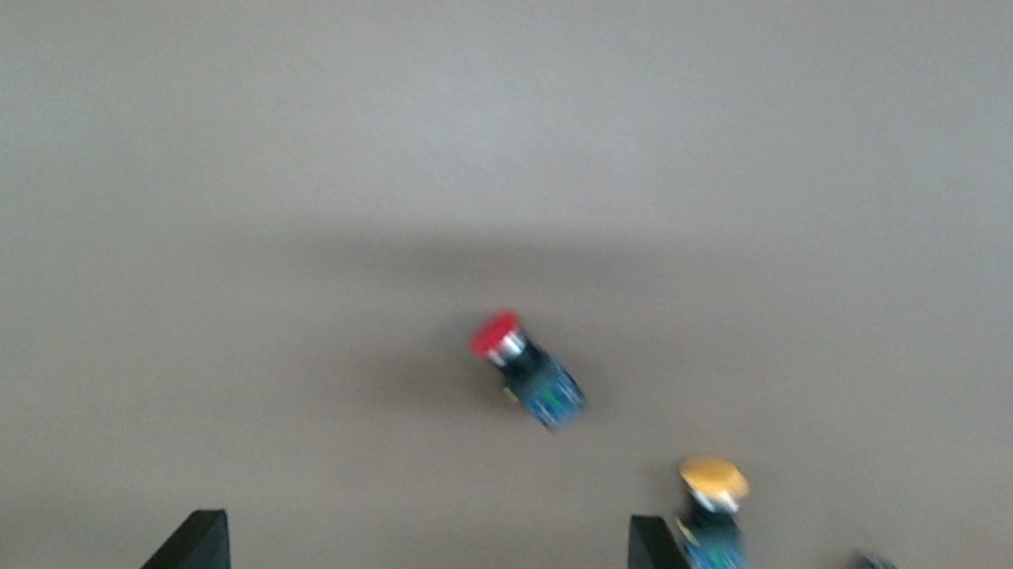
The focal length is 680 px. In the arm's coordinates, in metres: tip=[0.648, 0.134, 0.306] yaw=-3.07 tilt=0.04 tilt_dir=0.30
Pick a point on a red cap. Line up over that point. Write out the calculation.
Red cap: pixel (485, 342)
Going straight down, the gripper lands at: (475, 315)
Offset right in the picture ≈ 0.007 m
Offset up in the picture ≈ -0.015 m
Picture right, in the arm's axes = (cos(yaw), sin(yaw)) = (cos(-3.07), sin(-3.07)) = (-0.997, -0.072)
Picture up, in the arm's axes = (-sin(yaw), cos(yaw)) = (0.072, -0.997)
Move = offset right × picture right + offset up × picture up = 0.007 × (-0.997, -0.072) + (-0.015) × (0.072, -0.997) = (-0.008, 0.014) m
New position = tip + move = (0.648, 0.134) + (-0.008, 0.014) = (0.640, 0.148) m
Distance to move = √((-0.008)² + 0.014²) = 0.016 m
Already lined up (within 0.02 m)? 0.016 < 0.02, so yes
